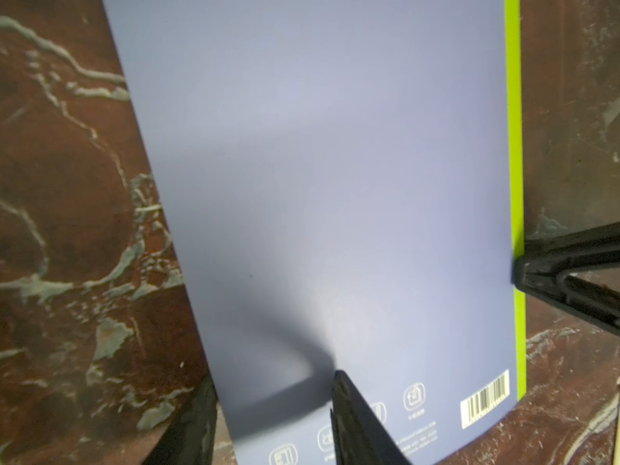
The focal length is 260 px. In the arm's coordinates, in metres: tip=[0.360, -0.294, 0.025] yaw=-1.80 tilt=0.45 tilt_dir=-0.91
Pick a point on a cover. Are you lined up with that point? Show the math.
Cover: pixel (330, 127)
Going straight down, the gripper lands at: (270, 375)
Error right in the image ≈ 0.019 m
Error up in the image ≈ 0.083 m
Image right, in the arm's axes = (cos(yaw), sin(yaw)) = (cos(-1.80), sin(-1.80)) = (-0.227, -0.974)
Image up, in the arm's axes = (-sin(yaw), cos(yaw)) = (0.974, -0.227)
Move = error right × image right + error up × image up = 0.019 × (-0.227, -0.974) + 0.083 × (0.974, -0.227) = (0.077, -0.037) m
New position = tip + move = (0.360, -0.294) + (0.077, -0.037) = (0.437, -0.331) m
Length of the move = √(0.077² + (-0.037)²) = 0.085 m
Lined up (within 0.02 m)? 0.085 ≥ 0.02, so no
